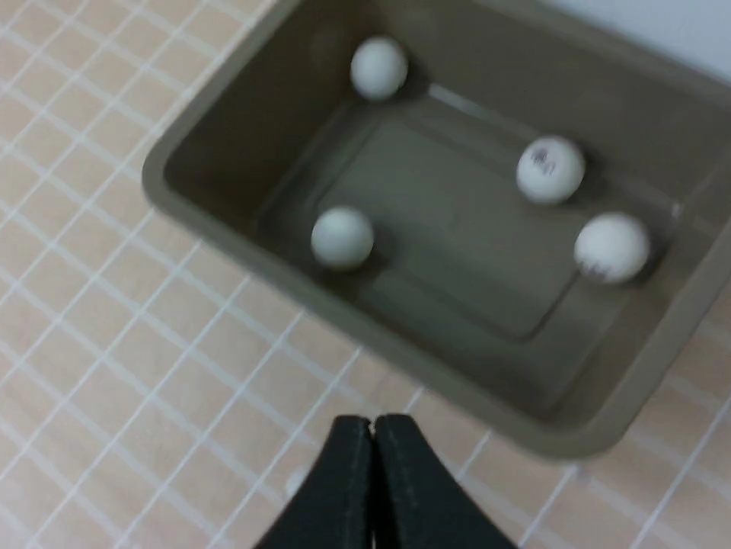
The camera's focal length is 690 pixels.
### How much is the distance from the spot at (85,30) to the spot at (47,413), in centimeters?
around 32.0 cm

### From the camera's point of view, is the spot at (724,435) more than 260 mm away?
yes

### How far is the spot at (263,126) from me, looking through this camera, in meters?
around 0.458 m

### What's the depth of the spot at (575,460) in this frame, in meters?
around 0.311 m

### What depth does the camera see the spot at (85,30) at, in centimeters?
around 57.8 cm

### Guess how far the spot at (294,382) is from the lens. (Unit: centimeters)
around 43.9 cm

